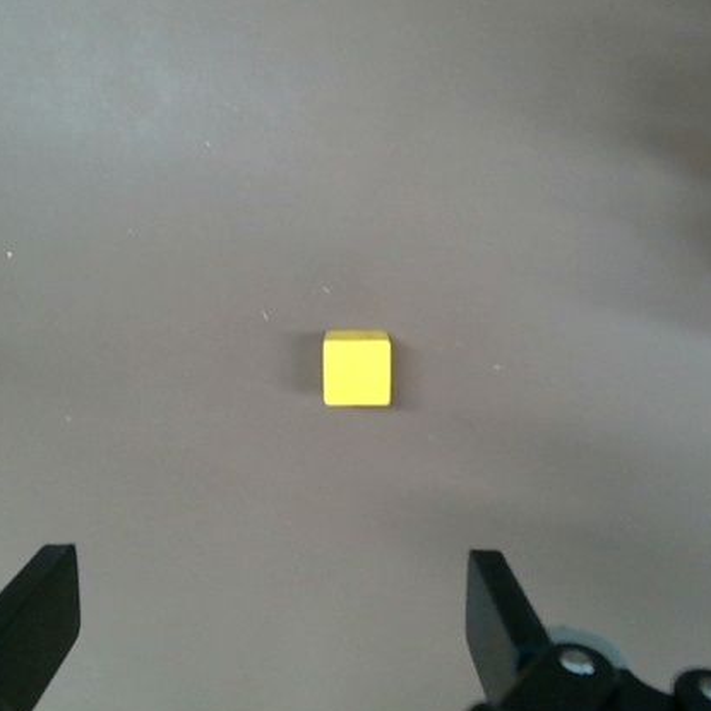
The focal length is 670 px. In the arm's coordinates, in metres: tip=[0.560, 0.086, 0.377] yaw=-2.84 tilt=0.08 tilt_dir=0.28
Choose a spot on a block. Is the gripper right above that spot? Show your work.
Block: at (357, 372)
Spot straight below the gripper: (341, 354)
Gap right in the picture ≈ 0.012 m
Gap up in the picture ≈ -0.014 m
Picture right, in the arm's axes = (cos(yaw), sin(yaw)) = (cos(-2.84), sin(-2.84)) = (-0.955, -0.297)
Picture up, in the arm's axes = (-sin(yaw), cos(yaw)) = (0.297, -0.955)
Move = gap right × picture right + gap up × picture up = 0.012 × (-0.955, -0.297) + (-0.014) × (0.297, -0.955) = (-0.016, 0.010) m
New position = tip + move = (0.560, 0.086) + (-0.016, 0.010) = (0.544, 0.096) m
Length of the move = √((-0.016)² + 0.010²) = 0.019 m
Lined up (within 0.02 m)? 0.019 < 0.02, so yes
